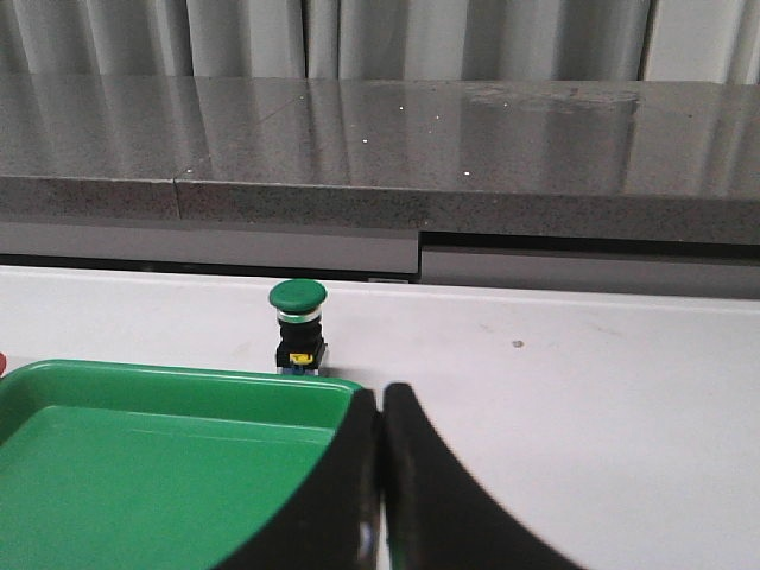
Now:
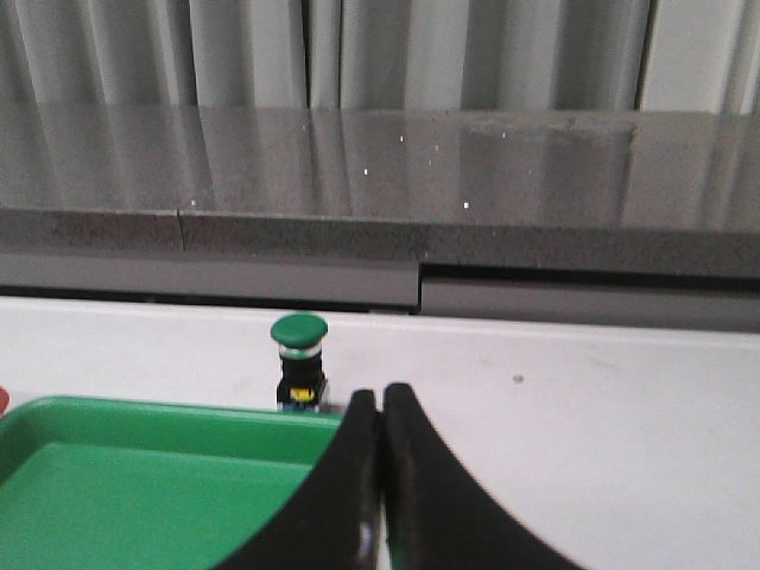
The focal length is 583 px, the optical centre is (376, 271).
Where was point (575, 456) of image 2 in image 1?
[574, 419]
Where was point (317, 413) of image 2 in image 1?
[316, 377]
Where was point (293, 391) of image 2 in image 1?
[293, 355]
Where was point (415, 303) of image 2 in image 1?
[414, 270]
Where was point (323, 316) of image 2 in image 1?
[322, 282]
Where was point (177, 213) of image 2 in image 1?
[173, 181]
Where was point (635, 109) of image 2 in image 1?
[639, 80]
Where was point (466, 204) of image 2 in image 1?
[466, 173]
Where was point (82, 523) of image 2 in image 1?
[82, 483]
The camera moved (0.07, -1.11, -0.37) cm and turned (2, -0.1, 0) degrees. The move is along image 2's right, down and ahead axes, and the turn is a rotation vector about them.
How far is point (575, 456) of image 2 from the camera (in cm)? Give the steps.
Match in image 1: (574, 419)
Lens distortion: small
With the camera's turn undone = (574, 419) rotated by (-2, 0.1, 0) degrees = (577, 441)
Parallax in y = 441 - 456 = -15 px
Pixels from centre = 441 - 271 = 170 px
Depth = (focal length · move down - pixels from centre · move ahead) / parallax = (583 · (-1.11) - 170 · (-0.37)) / (-15) = (-647.13 - (-62.9)) / (-15) = -584.23 / (-15) = 38.9 cm
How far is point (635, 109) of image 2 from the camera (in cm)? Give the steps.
Match in image 1: (639, 80)
Lens distortion: small
With the camera's turn undone = (639, 80) rotated by (-2, 0.1, 0) degrees = (637, 102)
Parallax in y = 102 - 109 = -7 px, too small to triangulate
Estimated depth ≈ 98.4 cm
